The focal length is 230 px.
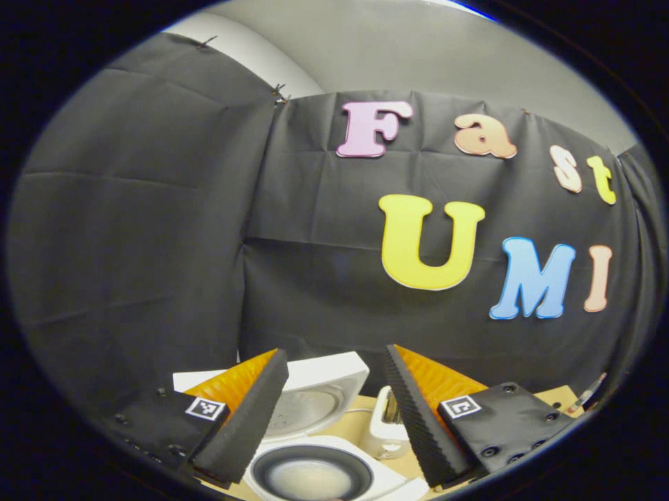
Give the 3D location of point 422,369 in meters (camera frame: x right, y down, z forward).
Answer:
(0.050, 0.076, 0.101)

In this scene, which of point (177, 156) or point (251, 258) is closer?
point (177, 156)

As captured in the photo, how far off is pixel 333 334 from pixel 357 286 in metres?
0.219

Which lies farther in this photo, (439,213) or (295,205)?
(295,205)

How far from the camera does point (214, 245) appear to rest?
0.719m

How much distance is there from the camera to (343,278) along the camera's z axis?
74.8cm

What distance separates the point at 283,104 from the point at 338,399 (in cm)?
134.8

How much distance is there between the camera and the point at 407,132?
2.381ft

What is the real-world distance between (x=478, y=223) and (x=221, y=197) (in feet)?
2.990

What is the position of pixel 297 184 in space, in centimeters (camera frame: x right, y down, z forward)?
(-14.4, -29.5, 83.3)

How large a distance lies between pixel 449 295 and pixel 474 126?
29.84 inches

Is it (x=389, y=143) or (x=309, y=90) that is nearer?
(x=389, y=143)

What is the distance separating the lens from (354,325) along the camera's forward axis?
2.378 feet

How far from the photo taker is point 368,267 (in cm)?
72.9

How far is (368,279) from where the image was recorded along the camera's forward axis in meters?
0.726

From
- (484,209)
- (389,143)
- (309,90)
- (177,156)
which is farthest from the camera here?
(309,90)

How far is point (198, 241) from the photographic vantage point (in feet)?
2.163

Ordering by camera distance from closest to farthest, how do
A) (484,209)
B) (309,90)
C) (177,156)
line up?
1. (177,156)
2. (484,209)
3. (309,90)

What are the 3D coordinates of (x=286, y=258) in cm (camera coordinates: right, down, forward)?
(-18.1, 3.4, 81.3)

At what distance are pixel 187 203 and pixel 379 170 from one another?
0.686 m

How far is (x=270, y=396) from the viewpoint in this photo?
0.096 metres

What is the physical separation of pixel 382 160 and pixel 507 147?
52.7 centimetres

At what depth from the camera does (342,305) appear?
29.20 inches
